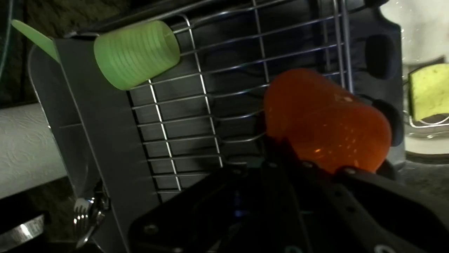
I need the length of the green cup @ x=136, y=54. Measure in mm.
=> Roughly 101 mm.
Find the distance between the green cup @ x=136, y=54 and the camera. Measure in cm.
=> Roughly 31 cm.
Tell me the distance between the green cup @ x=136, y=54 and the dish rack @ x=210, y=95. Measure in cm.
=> Roughly 11 cm.
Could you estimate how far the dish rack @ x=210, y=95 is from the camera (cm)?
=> Roughly 37 cm.
